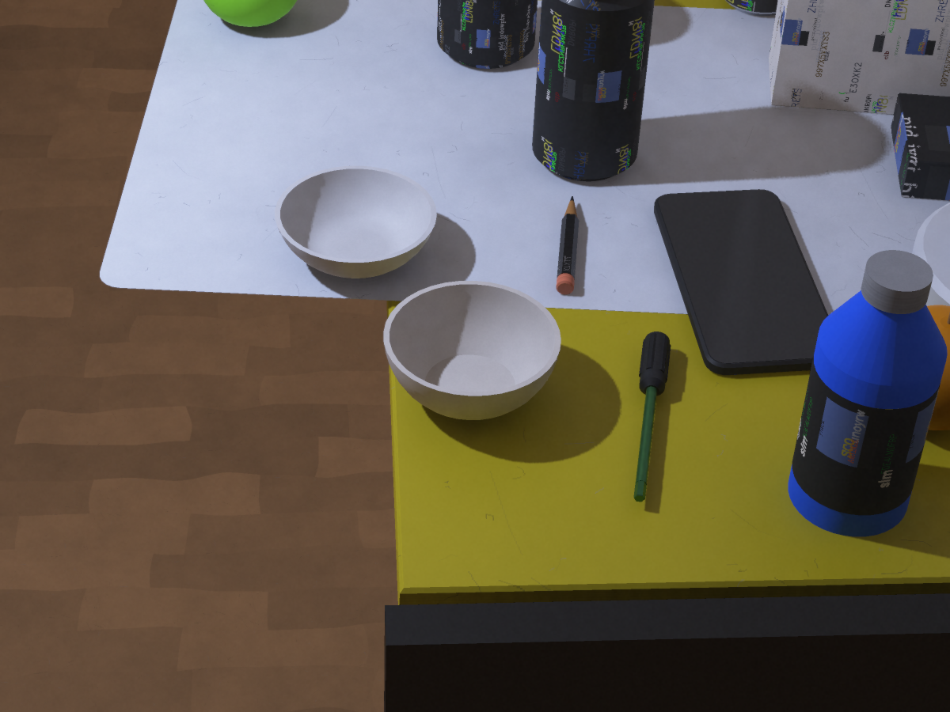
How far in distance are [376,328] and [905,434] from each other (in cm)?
154.8

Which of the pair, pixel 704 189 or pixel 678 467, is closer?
pixel 678 467

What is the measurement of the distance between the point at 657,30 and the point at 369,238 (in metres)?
0.303

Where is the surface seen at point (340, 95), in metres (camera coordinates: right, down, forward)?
(-0.084, -0.164, 1.200)

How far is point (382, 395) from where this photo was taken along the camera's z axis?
2.302 m

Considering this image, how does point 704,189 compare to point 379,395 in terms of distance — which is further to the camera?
point 379,395

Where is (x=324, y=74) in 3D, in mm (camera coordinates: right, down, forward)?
(-96, -180, 1218)

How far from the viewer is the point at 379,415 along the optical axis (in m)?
2.275

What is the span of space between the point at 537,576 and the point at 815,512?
0.463ft

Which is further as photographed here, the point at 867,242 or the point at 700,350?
the point at 867,242

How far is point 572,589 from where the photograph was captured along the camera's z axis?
895mm

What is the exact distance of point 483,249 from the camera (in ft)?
3.563

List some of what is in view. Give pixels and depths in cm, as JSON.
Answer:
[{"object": "screwdriver", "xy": [651, 388], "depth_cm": 98.6}, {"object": "bowl", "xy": [355, 220], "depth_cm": 109.5}]

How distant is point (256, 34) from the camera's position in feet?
4.105

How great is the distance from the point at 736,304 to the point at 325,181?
0.244m

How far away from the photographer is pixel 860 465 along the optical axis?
89.4 centimetres

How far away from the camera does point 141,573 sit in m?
2.071

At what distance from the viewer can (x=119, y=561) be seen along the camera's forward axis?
2084 mm
